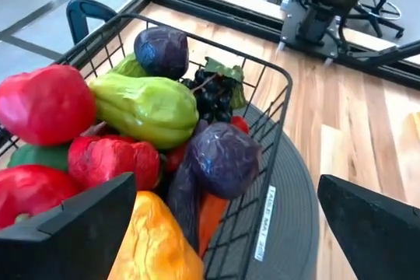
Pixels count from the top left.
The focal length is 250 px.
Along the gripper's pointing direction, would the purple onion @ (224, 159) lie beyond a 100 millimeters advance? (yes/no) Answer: No.
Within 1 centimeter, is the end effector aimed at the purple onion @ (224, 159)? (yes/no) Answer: No.
